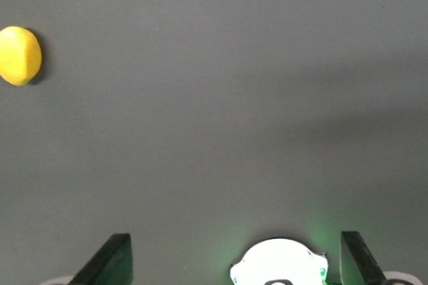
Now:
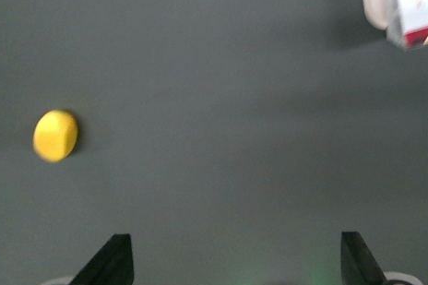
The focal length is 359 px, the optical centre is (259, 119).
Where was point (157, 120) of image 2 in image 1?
[127, 35]
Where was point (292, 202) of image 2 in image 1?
[281, 123]
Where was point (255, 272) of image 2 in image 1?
[247, 214]
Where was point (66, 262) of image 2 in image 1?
[39, 217]
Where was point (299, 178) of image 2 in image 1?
[286, 93]
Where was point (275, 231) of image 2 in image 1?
[265, 161]
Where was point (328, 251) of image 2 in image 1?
[325, 182]
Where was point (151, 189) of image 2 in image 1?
[126, 119]
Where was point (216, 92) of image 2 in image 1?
out of view
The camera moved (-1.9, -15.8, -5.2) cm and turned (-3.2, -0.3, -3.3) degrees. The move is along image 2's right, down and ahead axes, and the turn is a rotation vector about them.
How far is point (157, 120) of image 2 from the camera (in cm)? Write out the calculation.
Match in image 1: (127, 35)
Lens distortion: small
Corrected for the turn = (127, 35) rotated by (3.2, 0.3, 3.3) degrees = (133, 6)
Shift in y = 6 - 120 = -114 px
Pixels from centre = 6 - 119 = -113 px
Depth = (focal length * move down - pixels from centre * move ahead) / shift = (359 * (-15.8) - (-113) * (-5.2)) / (-114) = (-5672.2 - 587.6) / (-114) = -6259.8 / (-114) = 54.9 cm
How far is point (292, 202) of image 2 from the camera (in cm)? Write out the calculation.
Match in image 1: (281, 123)
Lens distortion: small
Corrected for the turn = (281, 123) rotated by (3.2, 0.3, 3.3) degrees = (283, 104)
Shift in y = 104 - 202 = -98 px
Pixels from centre = 104 - 119 = -15 px
Depth = (focal length * move down - pixels from centre * move ahead) / shift = (359 * (-15.8) - (-15) * (-5.2)) / (-98) = (-5672.2 - 78) / (-98) = -5750.2 / (-98) = 58.7 cm
